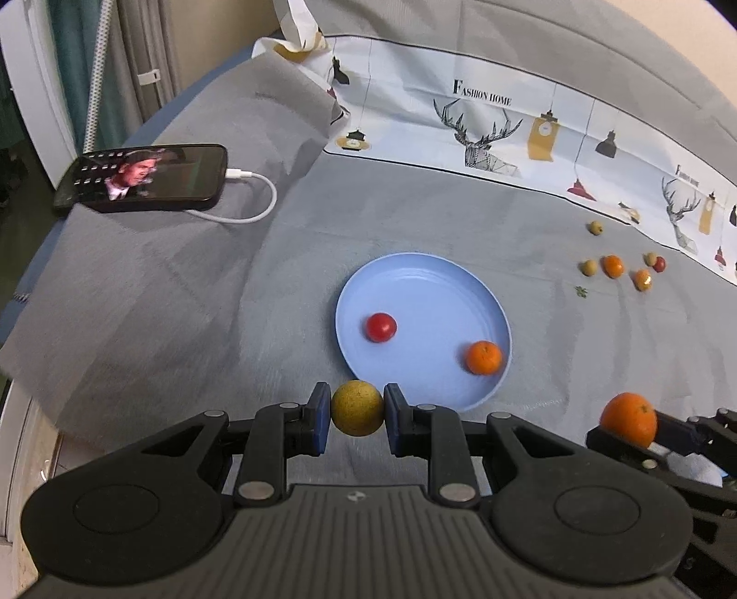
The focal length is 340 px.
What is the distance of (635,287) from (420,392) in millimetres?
468

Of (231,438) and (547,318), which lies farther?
(547,318)

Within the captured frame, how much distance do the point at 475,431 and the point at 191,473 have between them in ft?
0.26

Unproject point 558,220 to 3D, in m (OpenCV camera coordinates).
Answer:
(0.358, -0.158, 0.524)

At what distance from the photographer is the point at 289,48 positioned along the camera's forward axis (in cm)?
37.5

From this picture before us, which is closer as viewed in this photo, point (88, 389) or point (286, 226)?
point (88, 389)

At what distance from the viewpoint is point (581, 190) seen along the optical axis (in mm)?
587

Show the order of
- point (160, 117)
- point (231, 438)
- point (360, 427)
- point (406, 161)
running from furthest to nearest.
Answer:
1. point (406, 161)
2. point (160, 117)
3. point (360, 427)
4. point (231, 438)

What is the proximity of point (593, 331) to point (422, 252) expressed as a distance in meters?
0.28

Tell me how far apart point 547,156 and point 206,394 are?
0.74 metres

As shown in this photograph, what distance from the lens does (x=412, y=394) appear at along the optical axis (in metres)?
0.34

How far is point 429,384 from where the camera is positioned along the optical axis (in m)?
0.34

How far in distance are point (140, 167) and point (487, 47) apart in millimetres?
606

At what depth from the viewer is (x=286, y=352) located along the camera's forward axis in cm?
33.8

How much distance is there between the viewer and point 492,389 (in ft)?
1.08

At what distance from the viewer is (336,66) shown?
0.50m

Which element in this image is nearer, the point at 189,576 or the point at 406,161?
the point at 189,576

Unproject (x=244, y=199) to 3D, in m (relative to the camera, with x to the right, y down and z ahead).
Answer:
(-0.096, -0.091, 0.267)

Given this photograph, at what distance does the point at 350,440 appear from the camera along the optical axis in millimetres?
307

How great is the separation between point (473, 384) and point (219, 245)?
0.28 metres

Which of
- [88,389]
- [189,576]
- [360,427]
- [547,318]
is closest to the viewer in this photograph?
[189,576]

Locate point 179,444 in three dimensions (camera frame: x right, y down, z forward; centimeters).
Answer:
(-4.9, 3.7, 7.8)

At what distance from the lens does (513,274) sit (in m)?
0.44
